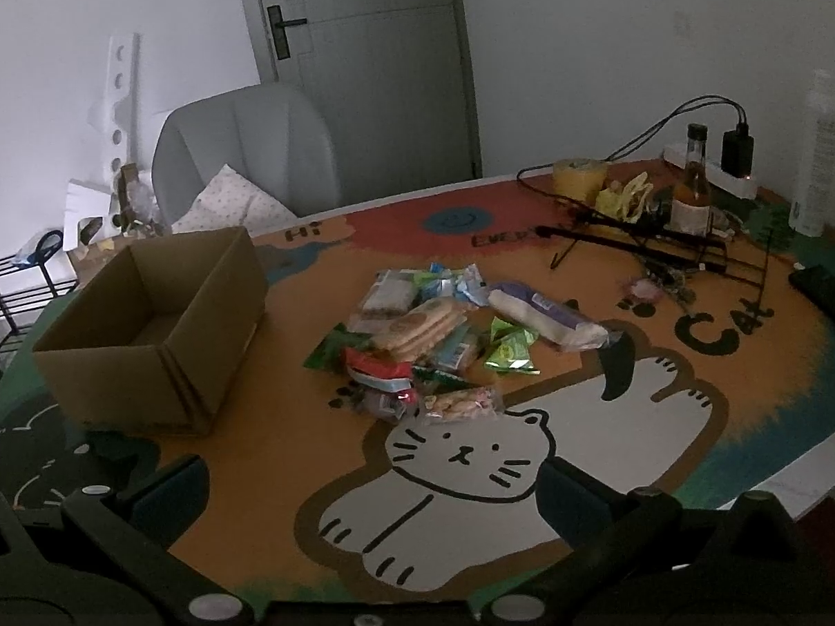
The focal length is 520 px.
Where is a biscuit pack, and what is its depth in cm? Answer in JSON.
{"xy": [420, 326], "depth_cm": 41.0}
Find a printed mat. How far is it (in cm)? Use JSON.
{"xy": [285, 433], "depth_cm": 40.3}
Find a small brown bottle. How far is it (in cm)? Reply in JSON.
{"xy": [693, 184], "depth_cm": 50.1}
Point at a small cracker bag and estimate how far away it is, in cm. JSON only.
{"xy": [461, 405], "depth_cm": 37.7}
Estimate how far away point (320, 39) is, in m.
1.82
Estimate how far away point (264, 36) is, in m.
1.77
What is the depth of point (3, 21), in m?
1.45
